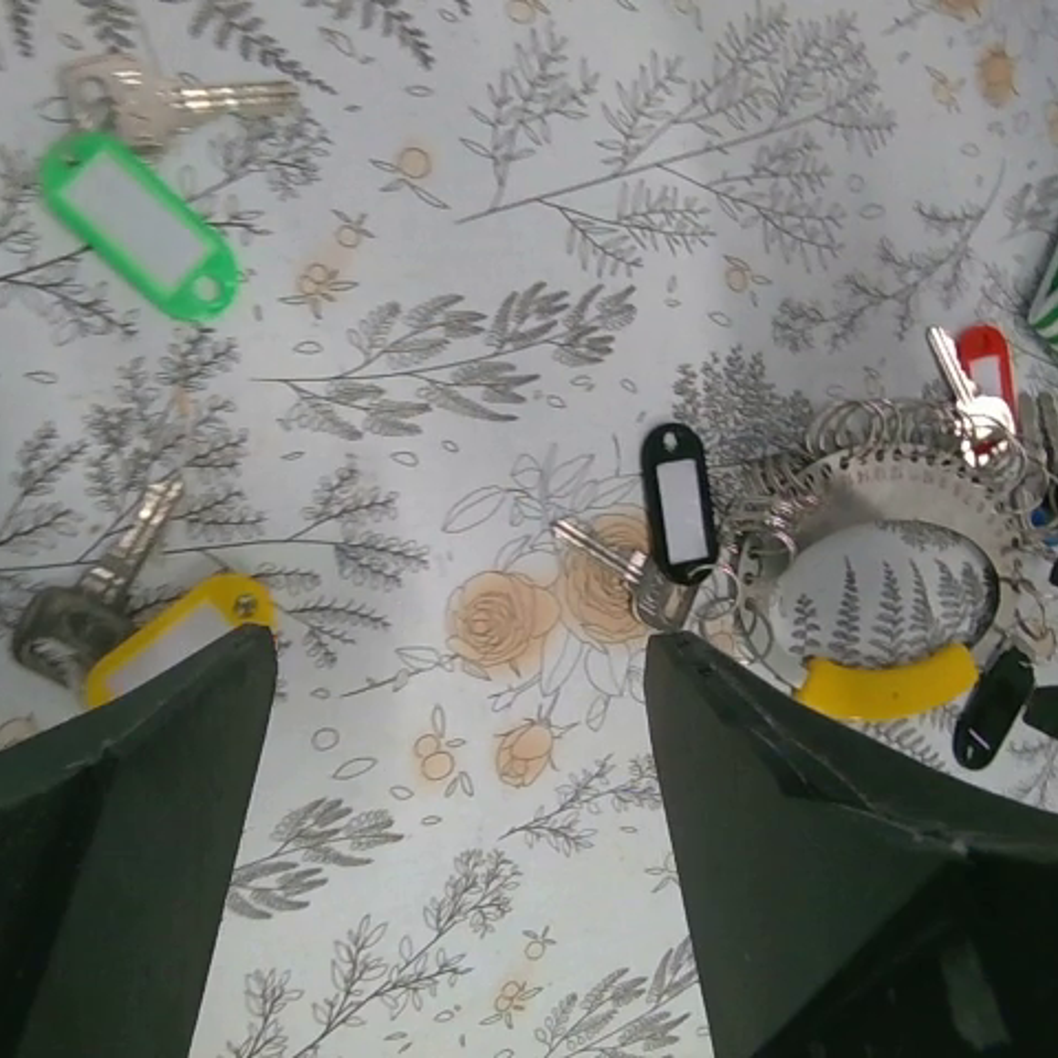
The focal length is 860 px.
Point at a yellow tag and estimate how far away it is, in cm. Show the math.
Position in the image: (230, 600)
Opposite edges: (92, 670), (266, 590)
Apparent span = sqrt((266 - 92)**2 + (670 - 590)**2) = 192 px
Actual span ~ 4.3 cm
Distance = focal length * actual span / apparent span = 860 * 4.3 / 192 = 19.3 cm
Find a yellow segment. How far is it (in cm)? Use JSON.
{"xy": [840, 693], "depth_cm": 28.1}
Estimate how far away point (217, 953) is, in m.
0.21
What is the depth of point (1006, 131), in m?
0.31
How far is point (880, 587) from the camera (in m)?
0.29
